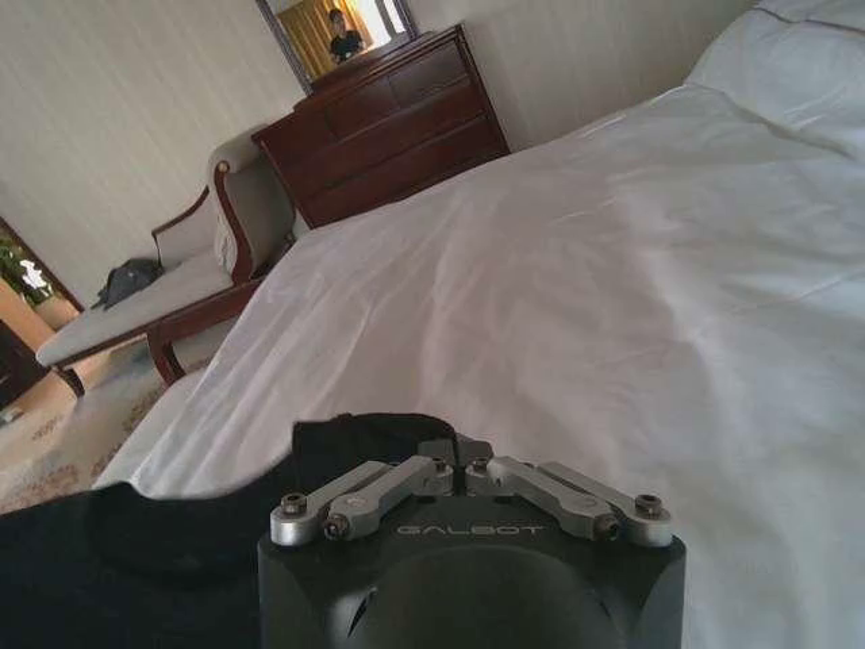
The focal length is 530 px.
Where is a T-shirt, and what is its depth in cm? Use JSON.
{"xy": [343, 47], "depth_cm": 276.2}
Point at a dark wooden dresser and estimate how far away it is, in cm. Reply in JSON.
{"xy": [407, 122], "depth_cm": 252.1}
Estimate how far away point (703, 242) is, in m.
0.541
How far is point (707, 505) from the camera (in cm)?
32.9
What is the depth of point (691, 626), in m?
0.281
